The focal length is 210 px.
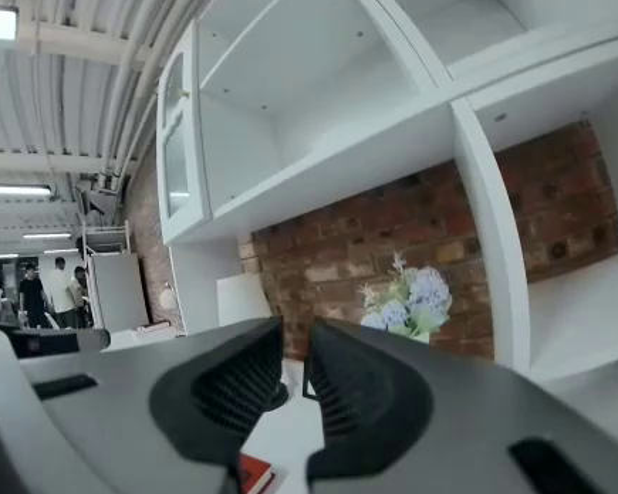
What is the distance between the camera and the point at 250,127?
1.663ft

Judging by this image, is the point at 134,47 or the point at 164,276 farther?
the point at 164,276

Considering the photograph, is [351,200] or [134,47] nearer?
[351,200]

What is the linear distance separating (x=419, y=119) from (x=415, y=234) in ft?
1.08

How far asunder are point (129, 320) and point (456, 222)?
2.92 m

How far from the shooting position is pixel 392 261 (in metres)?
0.50

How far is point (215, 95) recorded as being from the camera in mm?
419

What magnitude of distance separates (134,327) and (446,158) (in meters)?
2.96

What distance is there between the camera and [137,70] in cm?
100.4

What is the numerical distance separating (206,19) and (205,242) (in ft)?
2.37

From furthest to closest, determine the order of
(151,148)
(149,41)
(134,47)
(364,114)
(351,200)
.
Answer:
(151,148), (149,41), (134,47), (351,200), (364,114)

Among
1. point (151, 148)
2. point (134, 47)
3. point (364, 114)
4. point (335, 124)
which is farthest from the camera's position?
point (151, 148)

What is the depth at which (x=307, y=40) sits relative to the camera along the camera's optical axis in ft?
1.05

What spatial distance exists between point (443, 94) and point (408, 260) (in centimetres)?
38.8

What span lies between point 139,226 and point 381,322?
2.84 metres

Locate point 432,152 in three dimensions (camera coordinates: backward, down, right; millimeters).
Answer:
(-282, -137, 190)

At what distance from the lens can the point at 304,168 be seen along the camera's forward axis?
0.798 feet

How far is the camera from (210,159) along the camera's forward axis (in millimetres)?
401

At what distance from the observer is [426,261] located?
1.486 ft

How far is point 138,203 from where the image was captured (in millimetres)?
2162

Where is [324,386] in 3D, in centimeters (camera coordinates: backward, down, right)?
(-10.2, 7.1, 0.8)

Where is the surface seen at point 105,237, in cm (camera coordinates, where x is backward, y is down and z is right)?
(-250.8, -2.3, -308.1)

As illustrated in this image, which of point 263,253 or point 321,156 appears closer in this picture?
point 321,156
